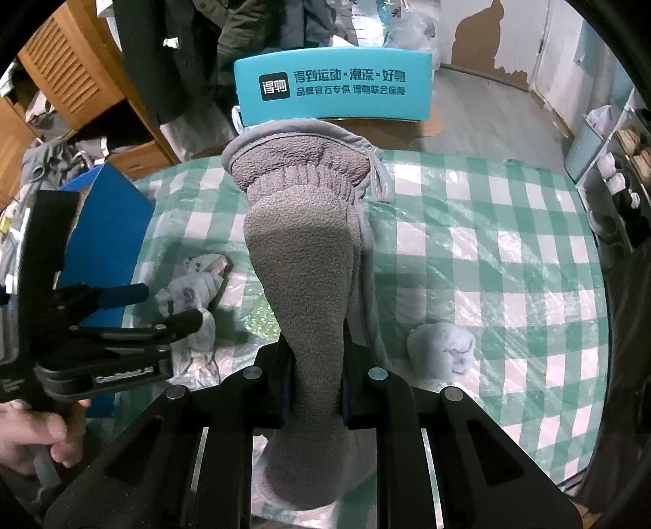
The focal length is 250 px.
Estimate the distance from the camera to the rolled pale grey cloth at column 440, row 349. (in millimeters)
I'd say 162 mm.
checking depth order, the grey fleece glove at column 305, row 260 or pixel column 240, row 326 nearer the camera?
The closer one is the grey fleece glove at column 305, row 260.
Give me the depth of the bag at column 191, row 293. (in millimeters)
The camera is 204 mm from the bag at column 191, row 293.
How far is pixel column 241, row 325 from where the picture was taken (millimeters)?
Pixel column 241, row 325 sits about 229 mm away.
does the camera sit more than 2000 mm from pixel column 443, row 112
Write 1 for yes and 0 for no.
0
